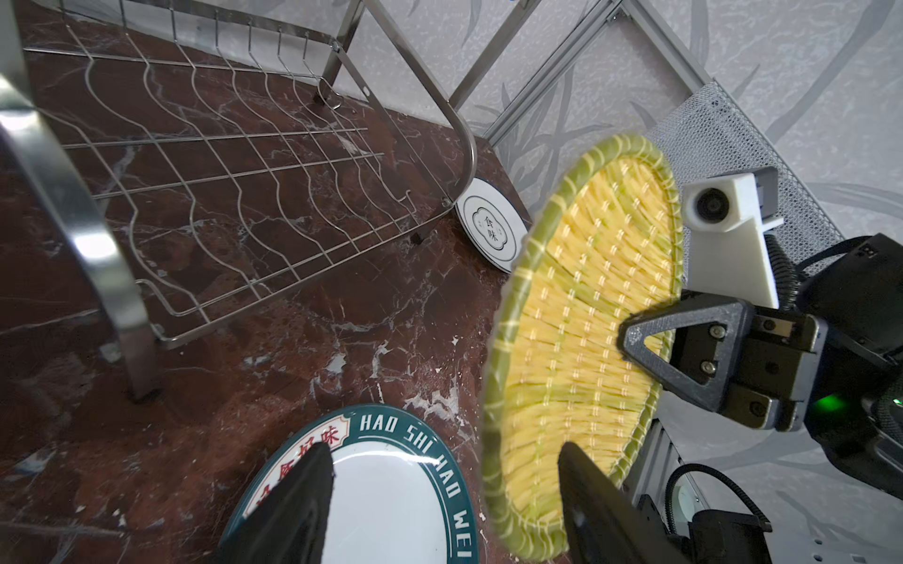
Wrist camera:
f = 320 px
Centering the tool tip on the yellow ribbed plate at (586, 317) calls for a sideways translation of 7 cm to the right.
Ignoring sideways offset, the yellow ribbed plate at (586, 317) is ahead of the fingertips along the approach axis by 7 cm.
